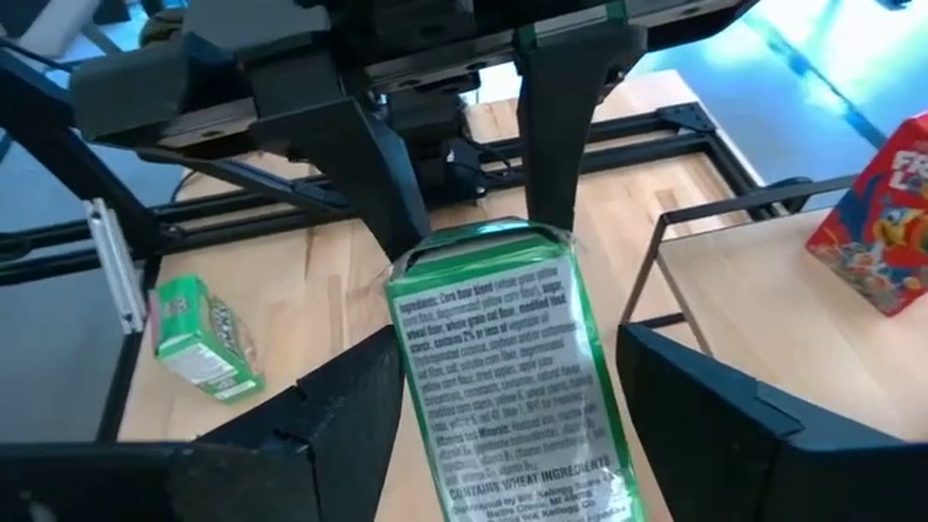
If one sentence says the green cereal box @ (205,348) is not left of centre and another says the green cereal box @ (205,348) is not right of centre, which sentence is wrong, the second or the first?
a. the second
b. the first
=> b
Would a person facing the camera need to reach to their right to get the red box @ (867,241)?
a. yes
b. no
=> b
With the least rotation, the arm should get the green cereal box @ (205,348) off the edge of the image. Should the camera yaw left or right?
a. left
b. right
=> b
